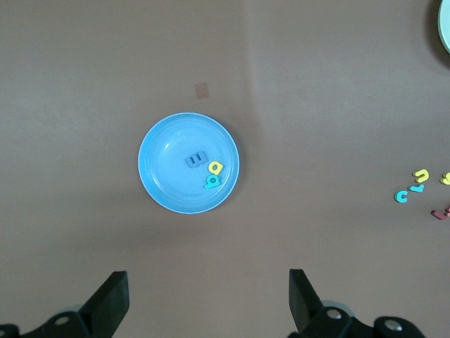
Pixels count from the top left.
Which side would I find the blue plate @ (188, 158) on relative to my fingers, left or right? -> left
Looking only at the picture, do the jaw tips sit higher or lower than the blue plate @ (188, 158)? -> lower
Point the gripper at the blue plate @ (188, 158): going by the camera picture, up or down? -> up
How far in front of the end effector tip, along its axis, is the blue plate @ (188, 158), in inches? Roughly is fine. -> approximately 15 inches
